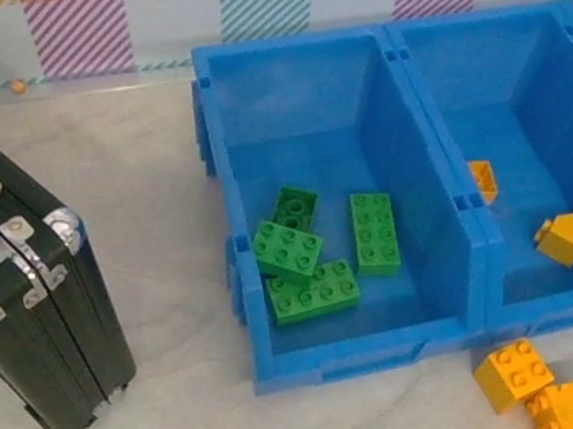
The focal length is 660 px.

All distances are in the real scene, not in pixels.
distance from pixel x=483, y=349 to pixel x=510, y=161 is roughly 7.0 in
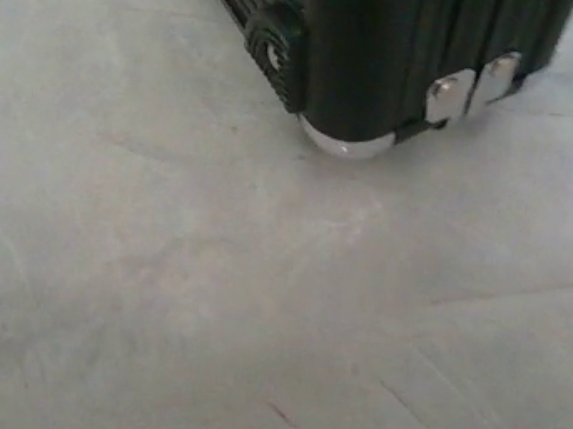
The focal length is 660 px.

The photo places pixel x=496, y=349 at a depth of 5.5 in.
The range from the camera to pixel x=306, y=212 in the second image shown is 6.2 in.
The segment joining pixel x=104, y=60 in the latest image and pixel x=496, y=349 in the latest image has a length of 5.0 in.
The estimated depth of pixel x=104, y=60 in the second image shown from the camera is 7.3 in.
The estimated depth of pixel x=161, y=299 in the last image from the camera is 5.8 in.
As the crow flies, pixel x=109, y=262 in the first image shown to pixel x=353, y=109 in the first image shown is 9.4 in.
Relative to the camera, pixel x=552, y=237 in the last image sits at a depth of 6.1 in.
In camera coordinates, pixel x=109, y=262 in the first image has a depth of 20.1 in.
